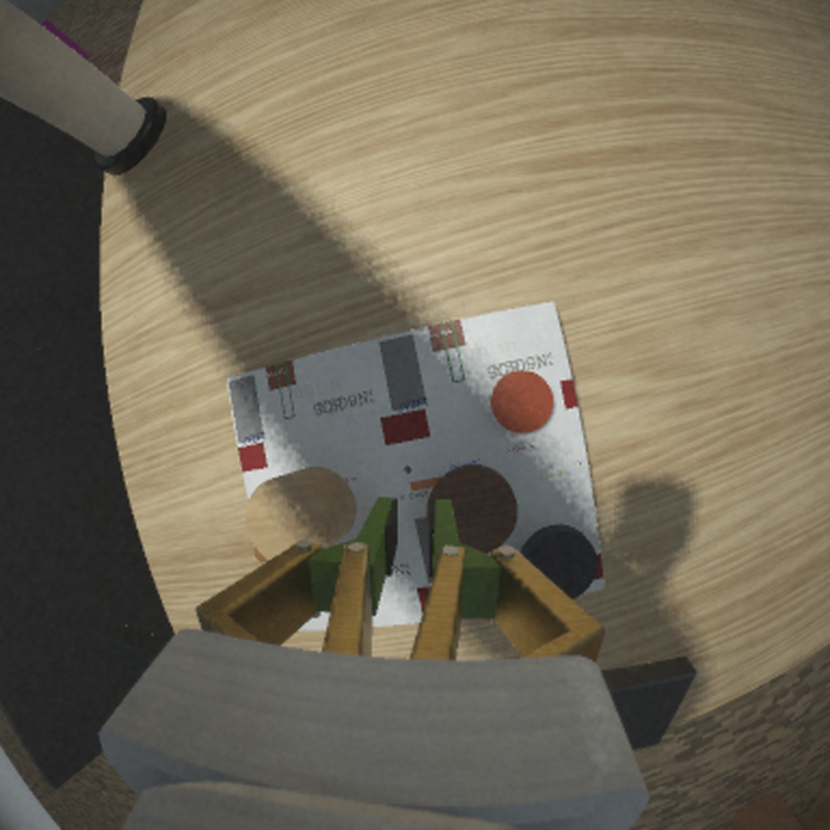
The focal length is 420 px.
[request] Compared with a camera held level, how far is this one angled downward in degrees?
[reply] 81
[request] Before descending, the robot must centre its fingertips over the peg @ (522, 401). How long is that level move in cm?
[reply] 7
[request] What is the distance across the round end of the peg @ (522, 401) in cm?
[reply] 4
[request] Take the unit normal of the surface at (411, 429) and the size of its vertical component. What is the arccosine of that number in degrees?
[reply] 0
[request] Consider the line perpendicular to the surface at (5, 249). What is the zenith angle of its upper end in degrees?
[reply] 90
